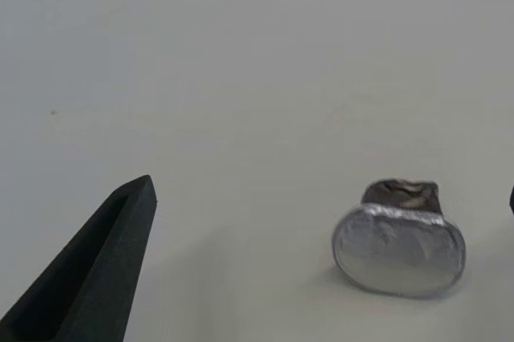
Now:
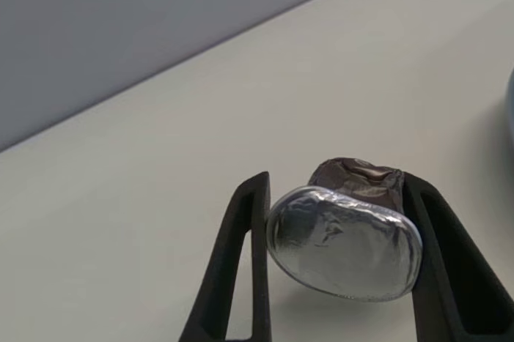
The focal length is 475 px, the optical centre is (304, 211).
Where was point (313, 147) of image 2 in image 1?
out of view
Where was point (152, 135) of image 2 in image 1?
out of view
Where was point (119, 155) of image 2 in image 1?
out of view
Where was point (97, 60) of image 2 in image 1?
out of view
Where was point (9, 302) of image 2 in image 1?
out of view
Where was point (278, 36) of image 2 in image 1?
out of view
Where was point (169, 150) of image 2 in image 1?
out of view
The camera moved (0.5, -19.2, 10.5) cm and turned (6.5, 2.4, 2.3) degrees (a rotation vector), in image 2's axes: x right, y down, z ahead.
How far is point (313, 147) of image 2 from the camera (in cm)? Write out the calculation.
Same point in image 1: out of view, so can't triangulate
Depth by eye ~ 18.5 cm
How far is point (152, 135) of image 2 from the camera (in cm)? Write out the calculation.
Same point in image 1: out of view, so can't triangulate
Depth by eye ~ 19.5 cm
